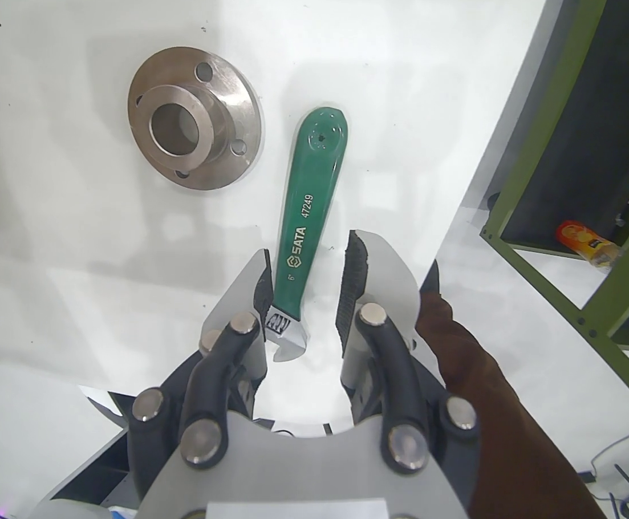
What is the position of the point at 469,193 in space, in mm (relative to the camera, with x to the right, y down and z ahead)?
(417, -180, 740)

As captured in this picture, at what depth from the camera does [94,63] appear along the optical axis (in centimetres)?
10.5

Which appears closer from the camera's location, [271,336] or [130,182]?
[130,182]

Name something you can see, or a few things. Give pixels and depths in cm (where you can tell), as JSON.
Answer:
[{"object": "orange can", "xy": [587, 242], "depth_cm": 58.9}, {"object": "round metal flange", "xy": [194, 125]}, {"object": "green-handled wrench", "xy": [305, 209], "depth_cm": 12.6}]

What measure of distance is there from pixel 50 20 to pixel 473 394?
2.370 feet

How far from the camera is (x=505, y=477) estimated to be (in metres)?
0.408

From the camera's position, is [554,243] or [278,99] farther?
[554,243]

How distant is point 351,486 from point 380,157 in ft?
0.381

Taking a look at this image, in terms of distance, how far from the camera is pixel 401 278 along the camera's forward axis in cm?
10.1

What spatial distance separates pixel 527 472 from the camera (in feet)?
1.310

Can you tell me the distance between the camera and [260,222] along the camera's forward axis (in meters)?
0.142

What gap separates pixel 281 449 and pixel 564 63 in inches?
29.74

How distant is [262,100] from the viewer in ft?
0.367

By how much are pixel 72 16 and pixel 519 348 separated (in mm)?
1360

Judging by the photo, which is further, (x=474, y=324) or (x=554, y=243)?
(x=474, y=324)

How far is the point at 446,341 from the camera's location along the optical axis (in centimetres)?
67.9

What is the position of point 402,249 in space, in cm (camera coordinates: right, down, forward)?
(4.5, -0.5, 14.7)

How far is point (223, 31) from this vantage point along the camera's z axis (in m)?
0.099
